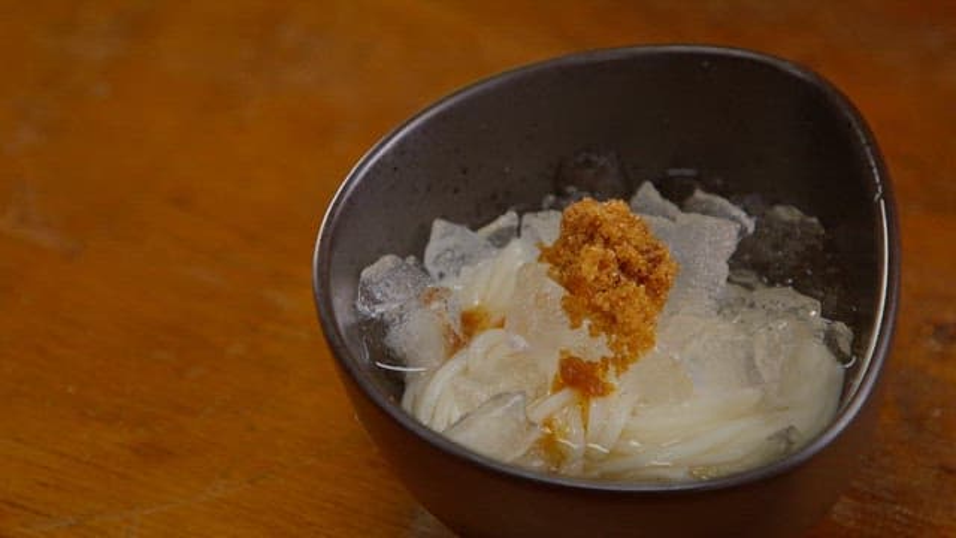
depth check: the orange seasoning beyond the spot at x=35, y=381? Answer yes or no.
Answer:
no
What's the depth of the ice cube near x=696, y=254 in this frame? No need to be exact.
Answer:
approx. 515 mm
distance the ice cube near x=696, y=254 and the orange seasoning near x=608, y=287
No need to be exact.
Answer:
approx. 49 mm
